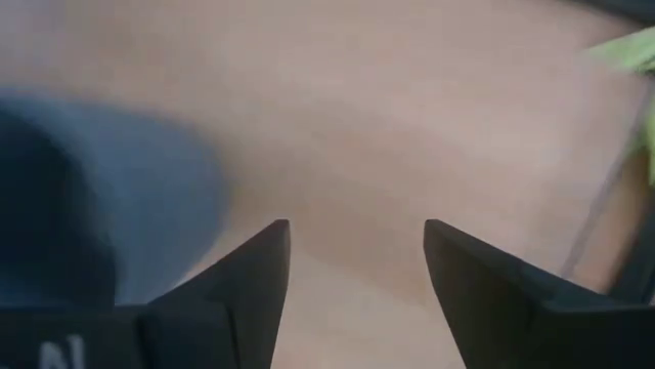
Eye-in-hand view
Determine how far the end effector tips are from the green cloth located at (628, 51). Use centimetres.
Around 15.6 centimeters.
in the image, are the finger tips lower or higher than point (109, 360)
Higher.
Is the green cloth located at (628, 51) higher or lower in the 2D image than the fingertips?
Higher.
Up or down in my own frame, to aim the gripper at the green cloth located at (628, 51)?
Up.
